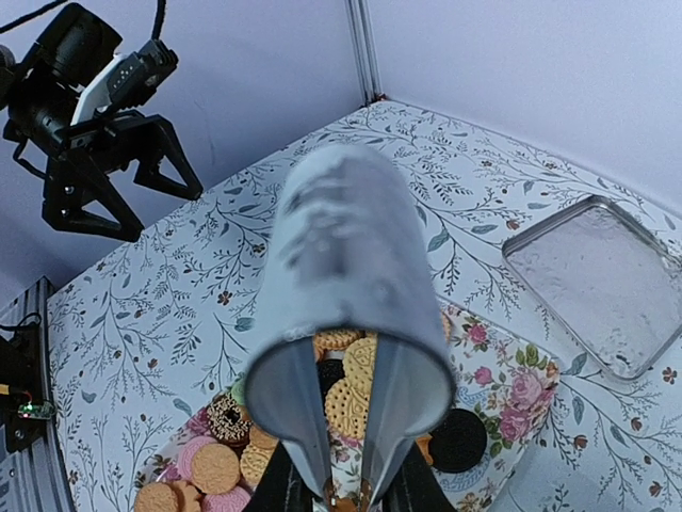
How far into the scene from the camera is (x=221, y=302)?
0.37 m

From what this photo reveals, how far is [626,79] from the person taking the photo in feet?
1.05

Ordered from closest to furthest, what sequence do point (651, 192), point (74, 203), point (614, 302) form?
point (74, 203) < point (614, 302) < point (651, 192)

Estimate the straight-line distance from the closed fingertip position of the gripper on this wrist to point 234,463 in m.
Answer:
0.18

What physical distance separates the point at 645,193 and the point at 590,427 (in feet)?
1.17

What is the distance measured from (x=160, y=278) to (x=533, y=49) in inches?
23.02

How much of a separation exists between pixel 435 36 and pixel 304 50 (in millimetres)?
238

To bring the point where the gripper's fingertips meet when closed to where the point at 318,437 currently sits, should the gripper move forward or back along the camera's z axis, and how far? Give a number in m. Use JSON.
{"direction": "back", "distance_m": 0.028}

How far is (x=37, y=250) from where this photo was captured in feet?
1.50

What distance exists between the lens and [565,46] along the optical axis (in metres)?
0.36

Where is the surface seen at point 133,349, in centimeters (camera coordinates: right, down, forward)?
(-22.5, 10.3, 33.9)

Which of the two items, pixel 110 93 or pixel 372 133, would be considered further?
pixel 372 133

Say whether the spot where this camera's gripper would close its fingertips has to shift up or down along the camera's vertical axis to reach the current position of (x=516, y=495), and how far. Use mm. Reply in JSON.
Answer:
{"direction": "down", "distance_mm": 111}

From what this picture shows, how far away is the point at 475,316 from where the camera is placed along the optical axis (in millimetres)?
301

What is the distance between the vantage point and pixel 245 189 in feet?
1.71

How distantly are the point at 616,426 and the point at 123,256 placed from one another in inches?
23.84

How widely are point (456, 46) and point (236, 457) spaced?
0.61 meters

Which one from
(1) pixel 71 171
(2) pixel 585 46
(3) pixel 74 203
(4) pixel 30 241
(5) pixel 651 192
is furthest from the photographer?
(4) pixel 30 241

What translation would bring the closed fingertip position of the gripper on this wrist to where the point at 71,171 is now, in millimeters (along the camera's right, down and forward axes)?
(-185, -108, 102)

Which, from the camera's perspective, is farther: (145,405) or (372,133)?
(372,133)

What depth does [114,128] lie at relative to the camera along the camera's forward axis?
0.24 metres

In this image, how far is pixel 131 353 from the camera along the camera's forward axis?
33.6 cm

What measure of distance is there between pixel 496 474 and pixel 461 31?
1.885 feet

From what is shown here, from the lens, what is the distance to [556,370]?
0.23 meters

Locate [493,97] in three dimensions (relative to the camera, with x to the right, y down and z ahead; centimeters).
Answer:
(24.1, -24.8, 50.7)

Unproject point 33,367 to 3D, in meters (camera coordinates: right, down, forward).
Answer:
(-0.393, 0.144, 0.330)

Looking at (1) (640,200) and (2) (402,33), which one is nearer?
(1) (640,200)
